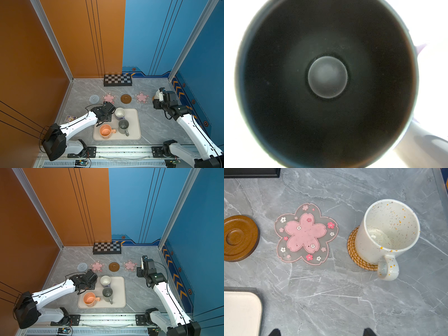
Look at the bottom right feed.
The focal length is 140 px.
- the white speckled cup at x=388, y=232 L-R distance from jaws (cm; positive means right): 15
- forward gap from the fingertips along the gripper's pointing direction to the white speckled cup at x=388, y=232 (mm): 229
